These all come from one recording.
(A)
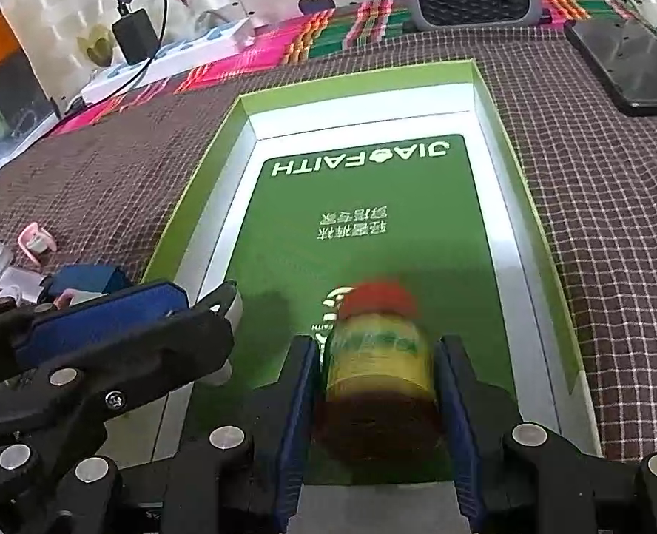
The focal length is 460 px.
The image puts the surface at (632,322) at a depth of 135 millimetres.
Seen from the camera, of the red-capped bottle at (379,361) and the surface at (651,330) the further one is the surface at (651,330).
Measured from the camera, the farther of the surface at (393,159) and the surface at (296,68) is the surface at (296,68).
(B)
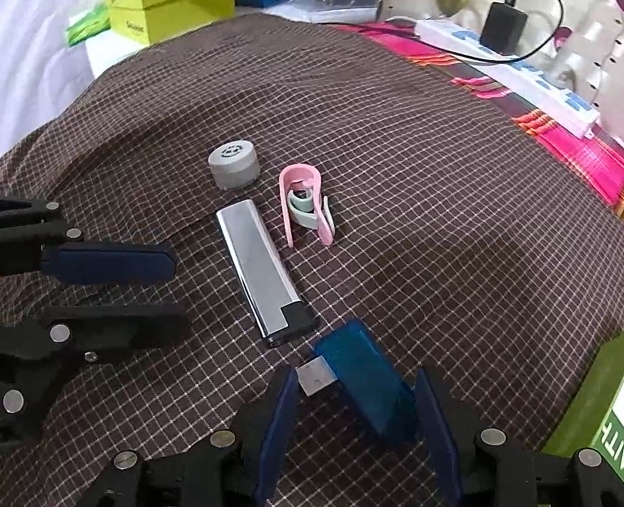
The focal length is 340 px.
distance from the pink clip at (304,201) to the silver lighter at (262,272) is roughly 42 millimetres
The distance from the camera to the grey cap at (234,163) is 172 millimetres.
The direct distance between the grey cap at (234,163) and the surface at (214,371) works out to 105 millimetres.
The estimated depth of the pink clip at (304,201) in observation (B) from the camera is 165 millimetres.
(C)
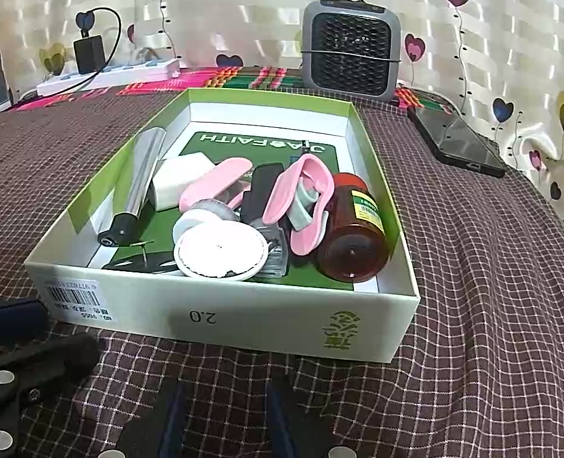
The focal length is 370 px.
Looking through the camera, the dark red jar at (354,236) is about 151 millimetres away.
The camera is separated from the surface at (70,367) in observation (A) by 93 millimetres.
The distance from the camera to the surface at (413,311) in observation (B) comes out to 146 millimetres.
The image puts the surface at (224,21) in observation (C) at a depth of 552 millimetres.
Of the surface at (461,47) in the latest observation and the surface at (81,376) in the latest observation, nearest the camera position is the surface at (81,376) in the latest observation.
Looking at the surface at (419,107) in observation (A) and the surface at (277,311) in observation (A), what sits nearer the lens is the surface at (277,311) in observation (A).
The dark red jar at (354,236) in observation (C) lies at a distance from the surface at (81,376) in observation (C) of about 122 millimetres.
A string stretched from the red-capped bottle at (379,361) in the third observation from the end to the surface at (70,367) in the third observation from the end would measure 72 millimetres.
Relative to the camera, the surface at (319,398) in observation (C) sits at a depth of 118 millimetres.
